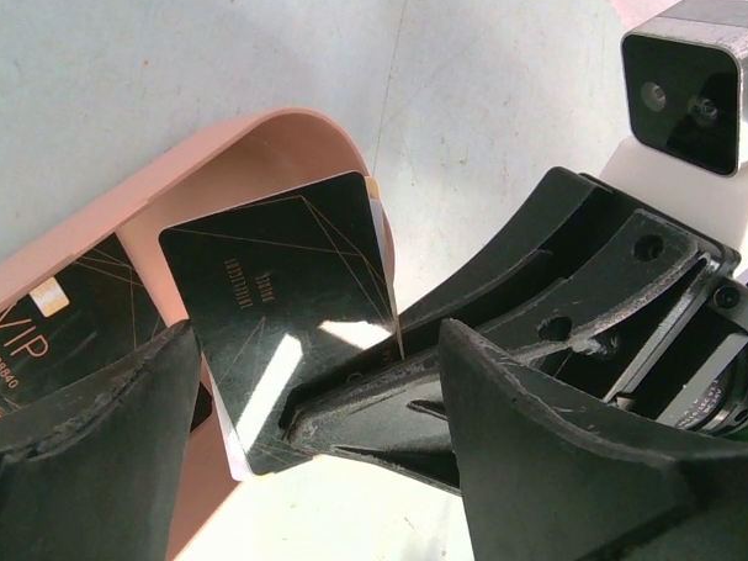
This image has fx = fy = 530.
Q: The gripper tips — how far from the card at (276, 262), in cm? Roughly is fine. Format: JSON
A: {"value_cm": 3}
